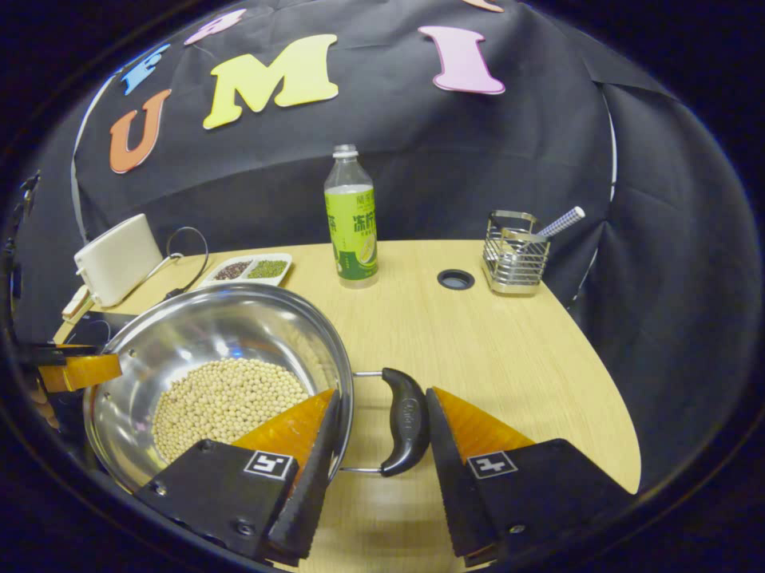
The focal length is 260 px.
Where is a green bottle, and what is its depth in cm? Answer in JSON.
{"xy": [350, 184], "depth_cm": 27.9}
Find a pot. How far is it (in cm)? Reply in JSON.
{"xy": [239, 320], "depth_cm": 23.2}
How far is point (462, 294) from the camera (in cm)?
33.3
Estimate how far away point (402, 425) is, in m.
0.114
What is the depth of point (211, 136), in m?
0.425
